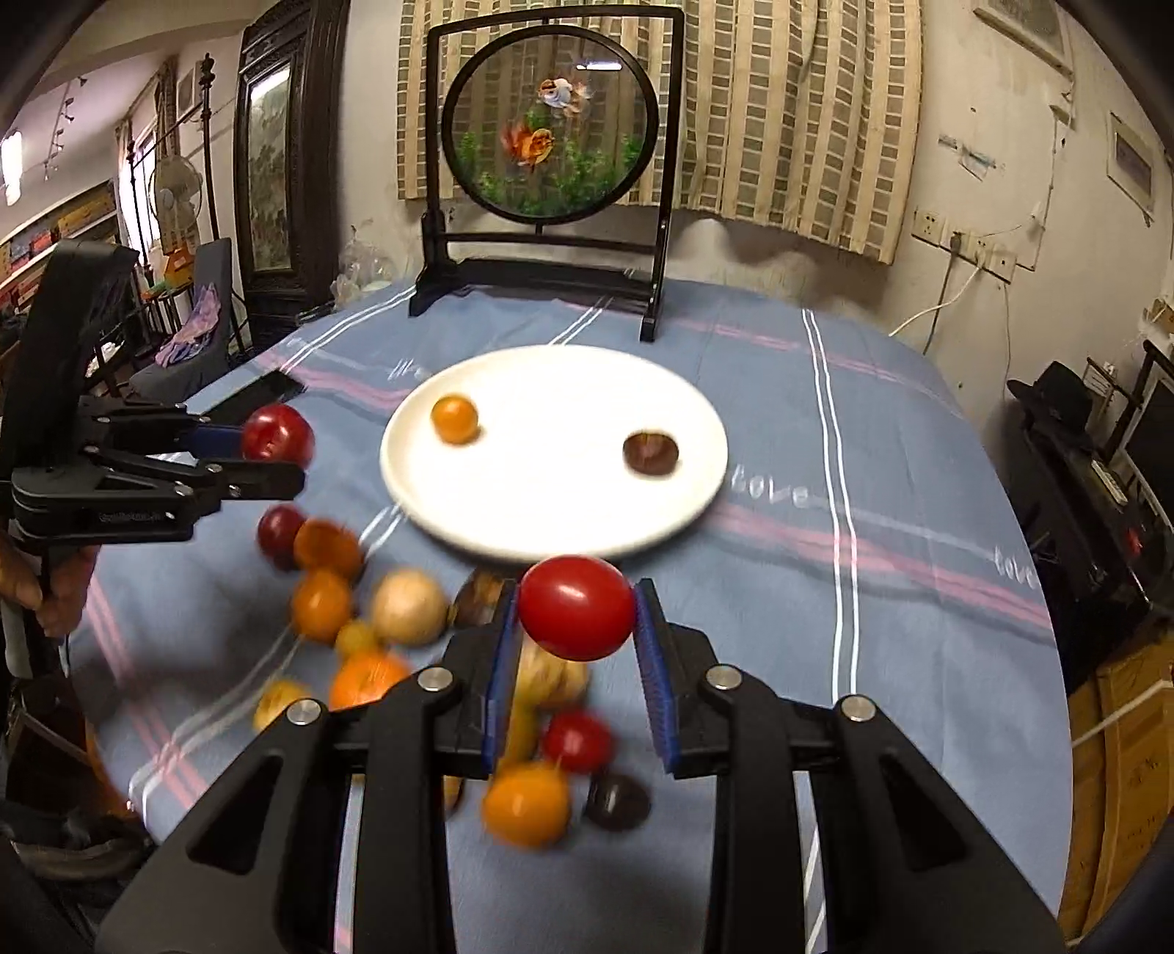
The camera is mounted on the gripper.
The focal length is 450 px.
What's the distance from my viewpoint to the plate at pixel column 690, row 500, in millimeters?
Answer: approximately 284 millimeters
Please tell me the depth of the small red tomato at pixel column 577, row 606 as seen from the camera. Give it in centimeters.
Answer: approximately 10 centimeters
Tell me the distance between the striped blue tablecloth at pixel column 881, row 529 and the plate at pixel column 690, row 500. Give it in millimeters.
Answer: approximately 160 millimeters
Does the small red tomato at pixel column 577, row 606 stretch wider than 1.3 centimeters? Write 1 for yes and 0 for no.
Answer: 1
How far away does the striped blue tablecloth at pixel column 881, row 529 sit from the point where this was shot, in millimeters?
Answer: approximately 287 millimeters
